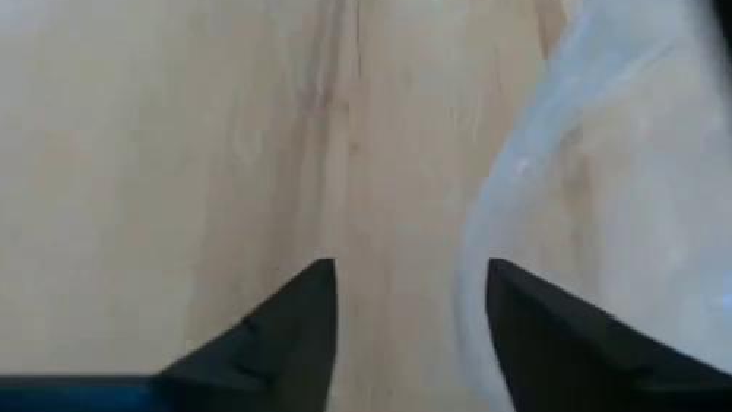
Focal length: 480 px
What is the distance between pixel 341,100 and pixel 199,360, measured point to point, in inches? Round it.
approximately 5 in
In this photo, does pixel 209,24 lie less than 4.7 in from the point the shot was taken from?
no
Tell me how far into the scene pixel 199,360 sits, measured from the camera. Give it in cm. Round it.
approximately 6 cm
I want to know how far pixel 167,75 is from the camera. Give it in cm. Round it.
approximately 17 cm
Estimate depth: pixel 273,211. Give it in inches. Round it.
approximately 6 in
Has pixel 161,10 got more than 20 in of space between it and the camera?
no
